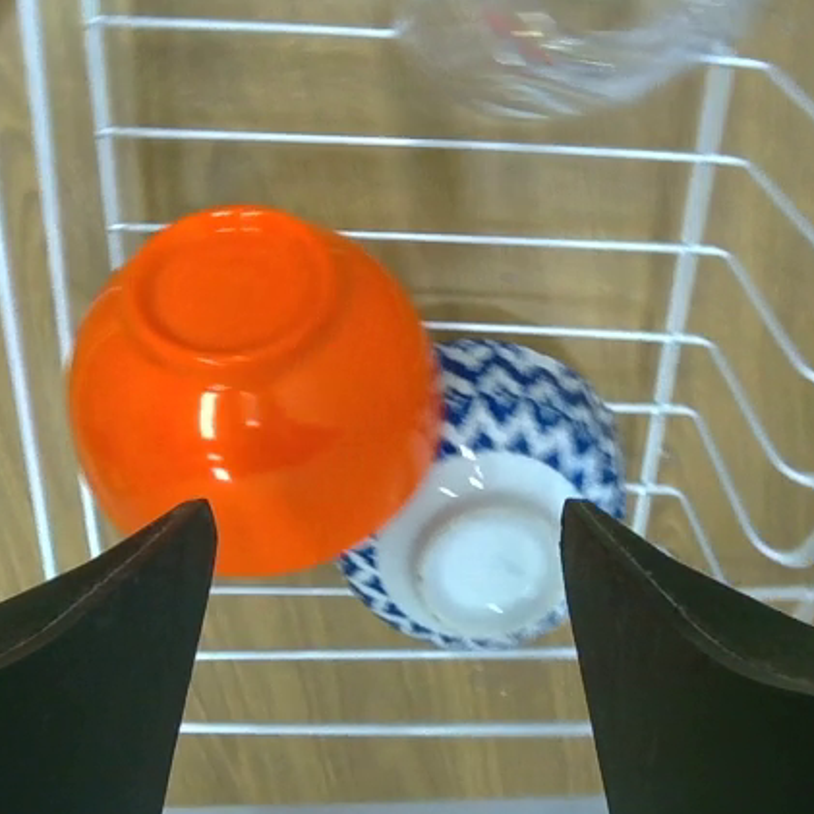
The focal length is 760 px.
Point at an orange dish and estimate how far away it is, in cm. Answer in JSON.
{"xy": [252, 370], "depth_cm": 18.1}
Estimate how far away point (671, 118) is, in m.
0.263
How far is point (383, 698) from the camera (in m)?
0.351
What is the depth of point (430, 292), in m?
0.281
